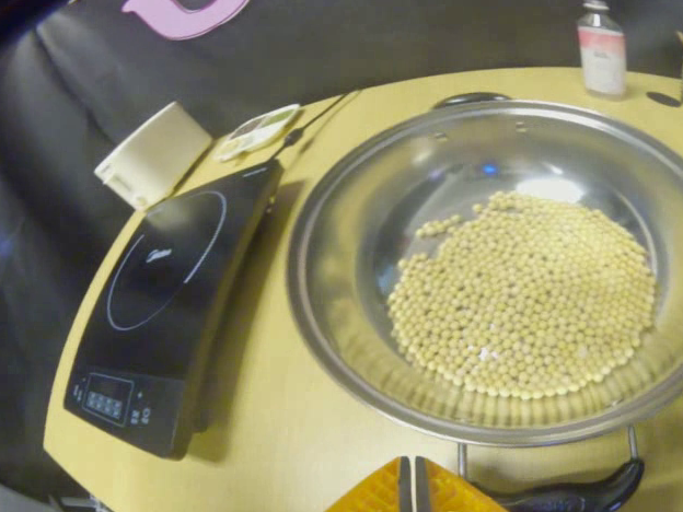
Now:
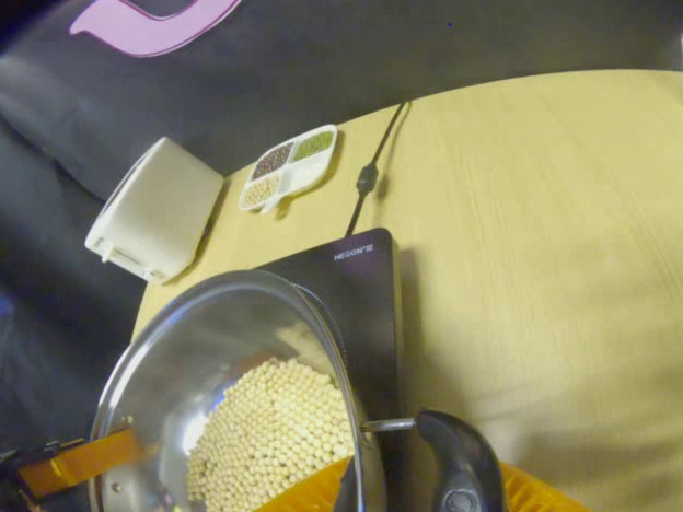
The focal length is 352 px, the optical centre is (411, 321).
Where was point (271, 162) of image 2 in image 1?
[246, 128]
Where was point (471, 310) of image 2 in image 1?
hidden
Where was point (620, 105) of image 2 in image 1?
[520, 91]
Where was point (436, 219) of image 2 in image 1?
[328, 165]
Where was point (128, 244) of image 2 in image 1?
[126, 173]
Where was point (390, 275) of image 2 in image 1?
[269, 186]
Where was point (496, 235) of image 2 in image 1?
hidden
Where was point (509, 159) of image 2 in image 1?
hidden
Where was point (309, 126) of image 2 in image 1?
[282, 104]
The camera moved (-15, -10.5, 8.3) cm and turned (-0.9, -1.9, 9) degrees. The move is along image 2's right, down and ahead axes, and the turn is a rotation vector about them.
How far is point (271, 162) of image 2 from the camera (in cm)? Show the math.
Match in image 1: (246, 128)
Lens distortion: too large to triangulate
Estimated depth ≈ 44.9 cm
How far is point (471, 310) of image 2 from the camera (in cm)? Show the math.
Match in image 1: hidden, so can't triangulate
Estimated depth ≈ 26.5 cm
